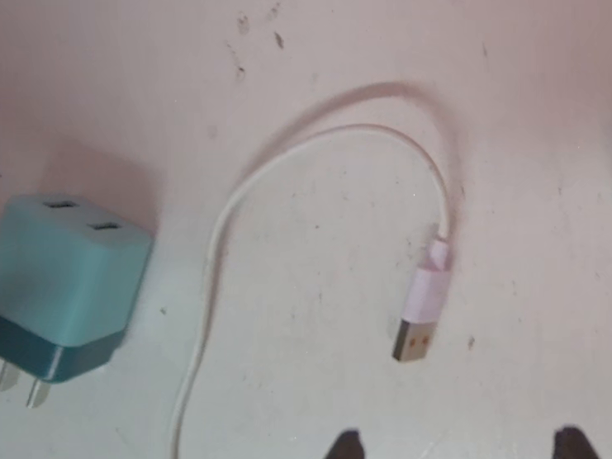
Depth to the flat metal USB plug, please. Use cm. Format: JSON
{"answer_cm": 17.1}
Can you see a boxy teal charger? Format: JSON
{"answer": true}
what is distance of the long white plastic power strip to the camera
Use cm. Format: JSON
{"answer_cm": null}
